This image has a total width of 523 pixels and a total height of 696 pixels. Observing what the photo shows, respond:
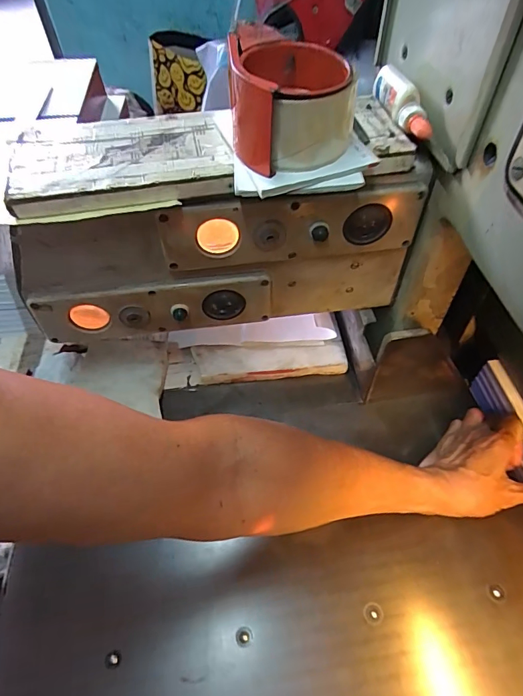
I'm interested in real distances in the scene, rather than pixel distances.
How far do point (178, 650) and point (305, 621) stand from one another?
116 millimetres

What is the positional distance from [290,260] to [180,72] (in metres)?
0.963

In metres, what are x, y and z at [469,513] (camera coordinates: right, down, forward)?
(0.199, 0.159, 0.415)

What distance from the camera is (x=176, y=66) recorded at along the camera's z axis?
3.649 ft

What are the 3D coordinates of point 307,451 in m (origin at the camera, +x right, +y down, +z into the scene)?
(0.034, 0.076, 0.317)

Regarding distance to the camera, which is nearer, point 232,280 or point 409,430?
point 232,280

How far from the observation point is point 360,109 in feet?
1.286

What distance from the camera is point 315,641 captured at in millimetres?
386

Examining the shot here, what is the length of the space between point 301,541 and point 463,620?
6.25 inches

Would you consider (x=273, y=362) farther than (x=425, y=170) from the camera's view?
Yes

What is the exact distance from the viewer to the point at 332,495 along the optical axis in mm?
337

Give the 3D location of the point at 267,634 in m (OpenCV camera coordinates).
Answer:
(0.005, 0.259, 0.391)

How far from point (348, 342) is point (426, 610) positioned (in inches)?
11.82

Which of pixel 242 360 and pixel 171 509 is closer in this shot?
pixel 171 509

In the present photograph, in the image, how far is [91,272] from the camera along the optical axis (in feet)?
1.318

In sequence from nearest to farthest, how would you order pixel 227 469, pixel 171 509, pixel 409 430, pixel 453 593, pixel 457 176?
pixel 171 509
pixel 227 469
pixel 457 176
pixel 453 593
pixel 409 430

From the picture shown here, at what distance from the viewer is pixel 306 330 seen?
55.9cm

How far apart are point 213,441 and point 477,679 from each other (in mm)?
323

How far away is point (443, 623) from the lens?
39.2cm

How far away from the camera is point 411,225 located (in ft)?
1.312

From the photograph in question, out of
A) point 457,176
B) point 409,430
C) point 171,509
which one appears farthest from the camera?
point 409,430

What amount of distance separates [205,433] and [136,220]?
19.0 cm

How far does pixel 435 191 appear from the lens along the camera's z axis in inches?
15.01
